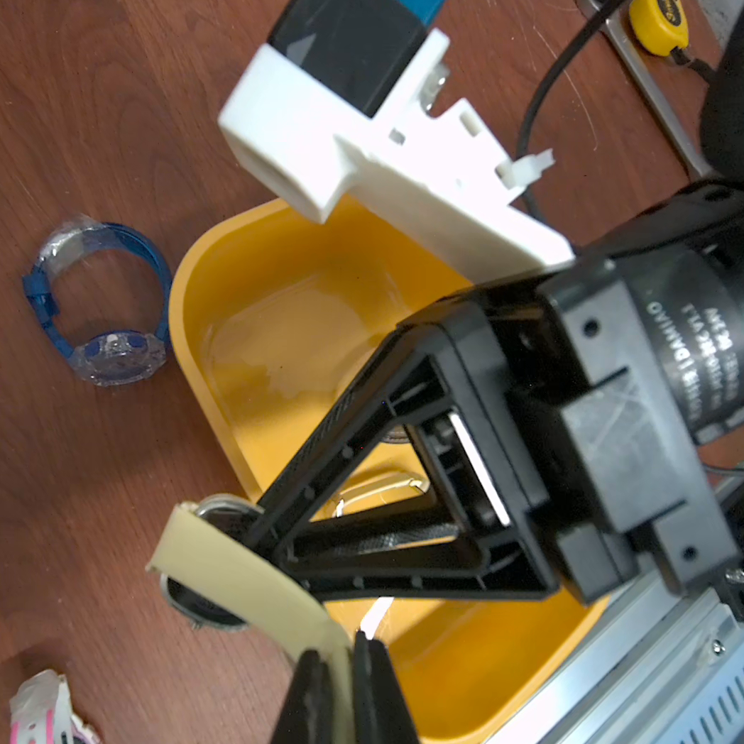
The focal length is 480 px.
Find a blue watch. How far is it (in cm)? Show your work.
Location: (125, 355)
Opposite edges: (53, 234), (161, 365)
Size in the image = sqrt((161 - 53)^2 + (365 - 234)^2) = 170 px
Physical size ≈ 8.0 cm
Distance from the camera = focal length * physical size / size in the image = 480 * 8.0 / 170 = 22.6 cm
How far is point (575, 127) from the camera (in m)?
0.40
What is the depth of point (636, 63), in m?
0.44
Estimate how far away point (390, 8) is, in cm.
11.7
